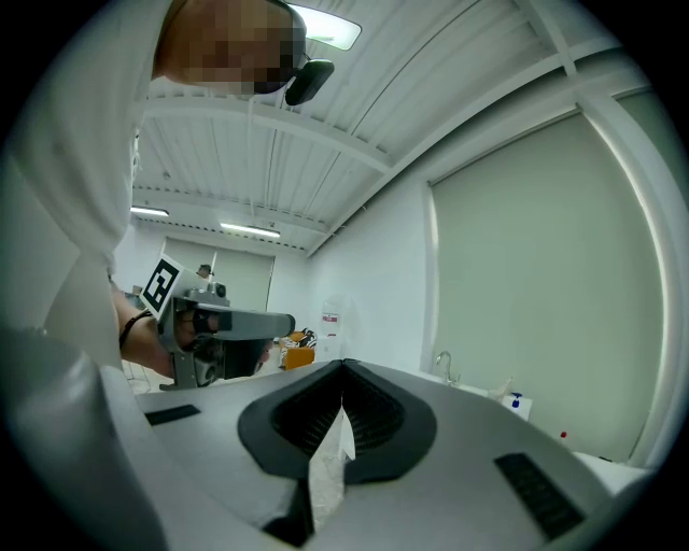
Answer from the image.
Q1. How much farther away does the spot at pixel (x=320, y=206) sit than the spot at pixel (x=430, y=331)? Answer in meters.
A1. 1.51

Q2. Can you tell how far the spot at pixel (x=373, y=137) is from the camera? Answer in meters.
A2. 1.33

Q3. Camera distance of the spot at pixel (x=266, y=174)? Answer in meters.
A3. 1.91

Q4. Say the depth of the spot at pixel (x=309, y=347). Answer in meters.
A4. 2.71

